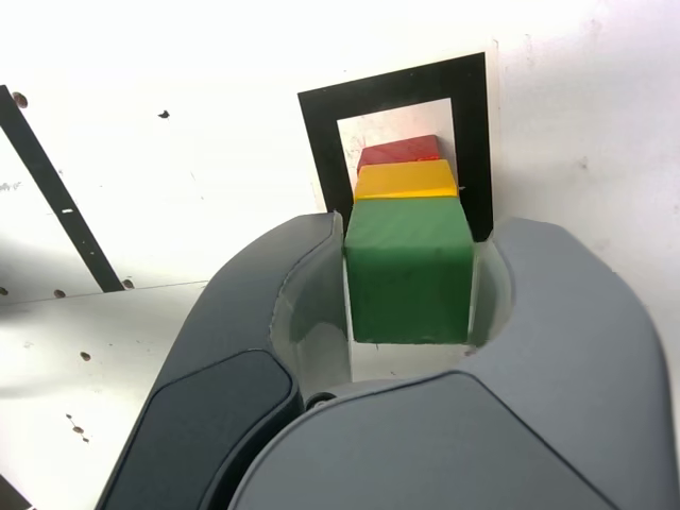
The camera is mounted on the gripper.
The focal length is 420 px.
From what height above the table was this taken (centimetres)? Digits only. 23
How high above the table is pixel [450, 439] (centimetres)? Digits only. 20
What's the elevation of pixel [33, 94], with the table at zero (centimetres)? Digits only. 0
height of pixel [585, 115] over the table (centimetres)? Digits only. 0
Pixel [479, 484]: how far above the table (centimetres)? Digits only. 20
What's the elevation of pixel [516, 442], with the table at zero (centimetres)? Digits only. 20
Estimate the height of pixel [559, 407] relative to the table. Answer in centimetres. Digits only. 19
